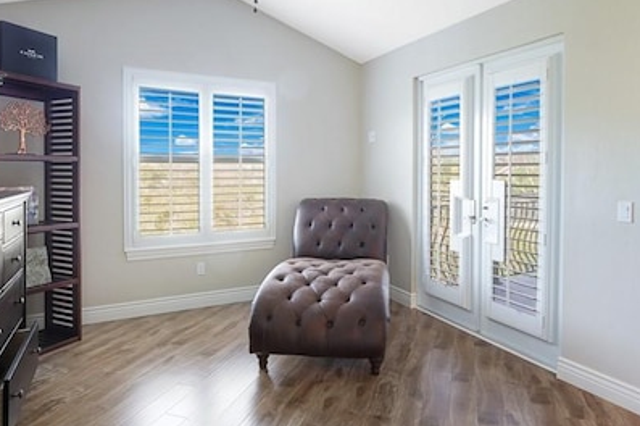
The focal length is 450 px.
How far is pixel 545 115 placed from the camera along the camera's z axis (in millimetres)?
2850

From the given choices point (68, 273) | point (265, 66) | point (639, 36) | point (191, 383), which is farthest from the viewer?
point (265, 66)

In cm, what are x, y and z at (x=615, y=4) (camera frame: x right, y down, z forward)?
(164, -116, 237)

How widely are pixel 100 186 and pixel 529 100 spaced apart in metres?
3.39

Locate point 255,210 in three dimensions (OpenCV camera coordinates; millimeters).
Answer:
(-621, -35, 4492)

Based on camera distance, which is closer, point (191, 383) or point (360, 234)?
point (191, 383)

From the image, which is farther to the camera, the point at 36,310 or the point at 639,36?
the point at 36,310

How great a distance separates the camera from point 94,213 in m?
3.85

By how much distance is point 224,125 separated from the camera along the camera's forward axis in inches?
168

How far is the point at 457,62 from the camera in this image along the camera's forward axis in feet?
11.5

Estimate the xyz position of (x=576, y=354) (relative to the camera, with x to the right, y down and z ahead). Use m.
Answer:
(1.55, 0.85, 2.73)

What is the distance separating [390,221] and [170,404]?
2602 millimetres

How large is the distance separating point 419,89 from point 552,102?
1.44 m

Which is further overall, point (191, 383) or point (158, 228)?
point (158, 228)

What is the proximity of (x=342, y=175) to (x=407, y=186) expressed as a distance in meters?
0.85

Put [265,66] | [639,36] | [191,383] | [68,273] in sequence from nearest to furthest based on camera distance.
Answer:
[639,36] < [191,383] < [68,273] < [265,66]

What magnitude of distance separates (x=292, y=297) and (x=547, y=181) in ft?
5.94

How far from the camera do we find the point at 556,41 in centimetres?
276

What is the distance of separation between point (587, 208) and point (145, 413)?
271 centimetres

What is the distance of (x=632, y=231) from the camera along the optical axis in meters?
2.39

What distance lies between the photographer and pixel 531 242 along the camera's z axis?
9.94 feet

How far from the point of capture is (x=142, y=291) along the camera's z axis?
409 cm

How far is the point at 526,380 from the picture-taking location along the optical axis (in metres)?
2.82
